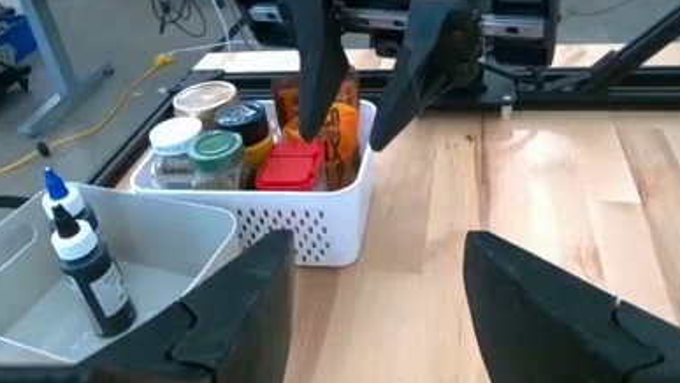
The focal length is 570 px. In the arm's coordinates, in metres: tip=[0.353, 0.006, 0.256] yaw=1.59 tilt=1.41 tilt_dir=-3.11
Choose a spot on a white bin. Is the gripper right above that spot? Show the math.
White bin: at (0, 290)
Spot straight below the gripper: below the image
Offset right in the image ≈ -0.286 m
Offset up in the image ≈ 0.248 m
Image right, in the arm's axes = (cos(yaw), sin(yaw)) = (cos(1.59), sin(1.59)) = (-0.019, 1.000)
Image up, in the arm's axes = (-sin(yaw), cos(yaw)) = (-1.000, -0.019)
Move = offset right × image right + offset up × image up = -0.286 × (-0.019, 1.000) + 0.248 × (-1.000, -0.019) = (-0.243, -0.291) m
New position = tip + move = (0.353, 0.006) + (-0.243, -0.291) = (0.110, -0.285) m
Distance to move = √((-0.243)² + (-0.291)²) = 0.379 m
Lined up (within 0.02 m)? 0.379 ≥ 0.02, so no
